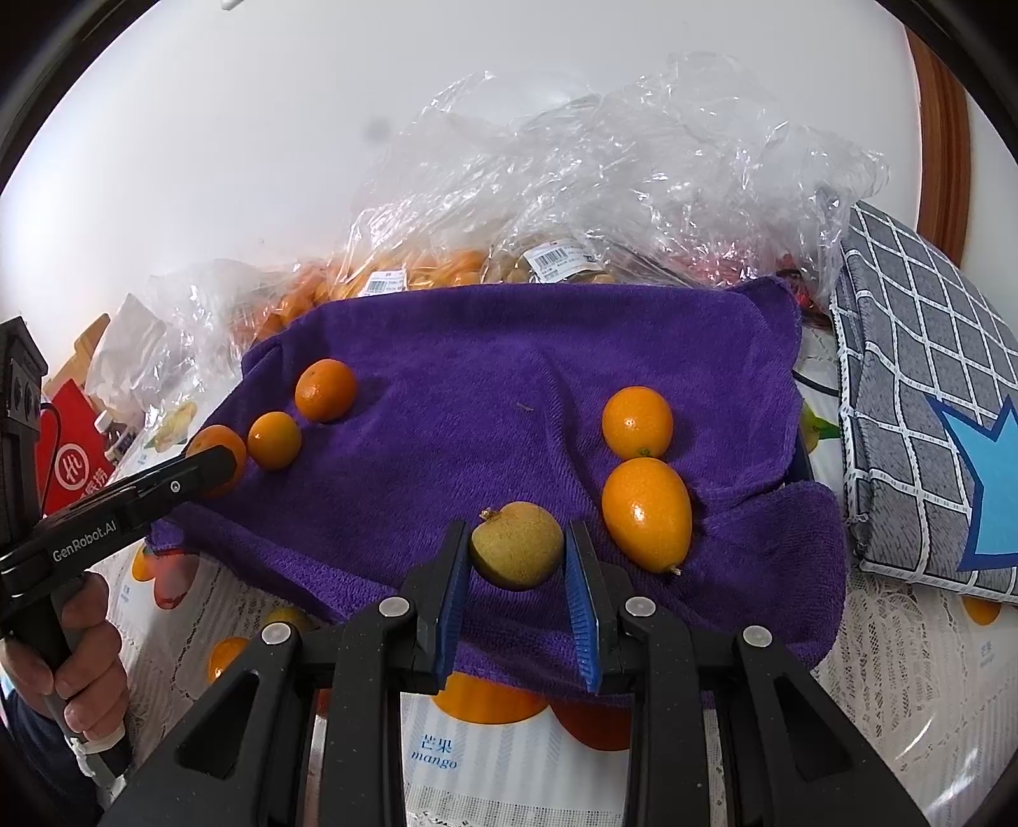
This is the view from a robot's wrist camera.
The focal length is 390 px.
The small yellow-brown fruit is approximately 0.027 metres in width.
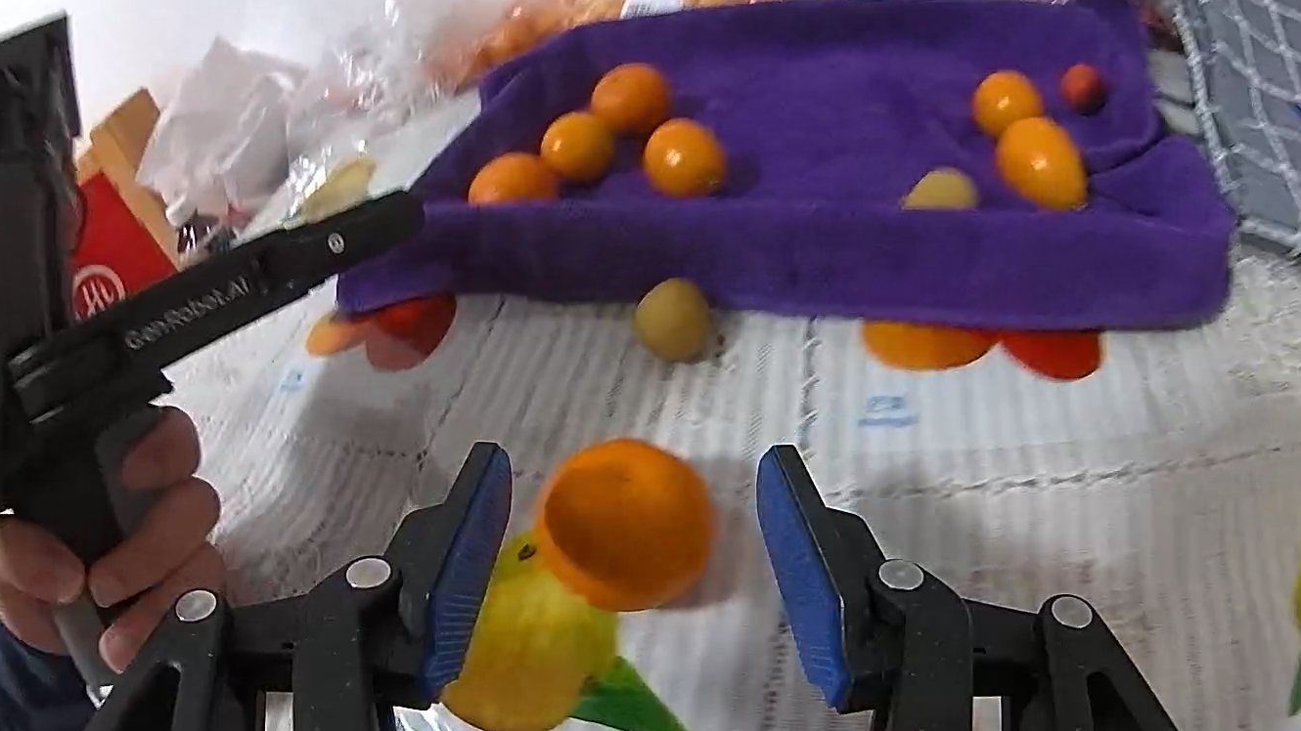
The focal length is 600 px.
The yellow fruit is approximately 0.026 metres in width.
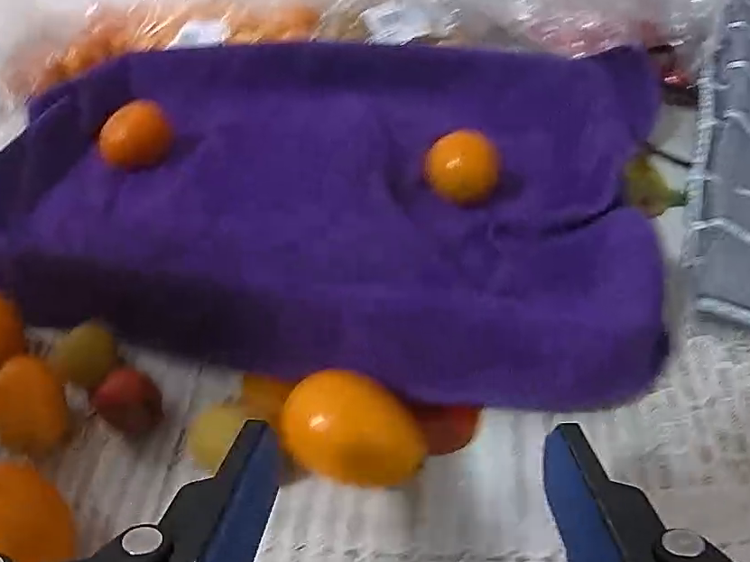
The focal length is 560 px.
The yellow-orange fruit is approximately 0.043 metres in width.
